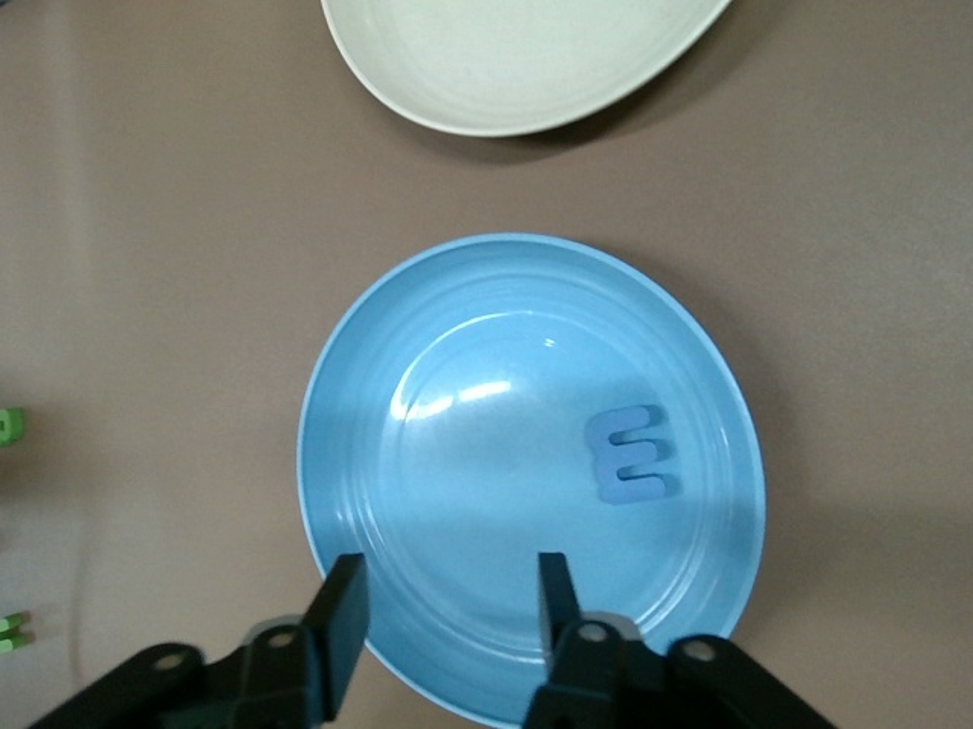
vertical offset, wrist-cam image, gripper line to the cream plate at (517, 59)
I need it in cm. up by 18
gripper pushed 20 centimetres where it points... still short of the cream plate at (517, 59)? no
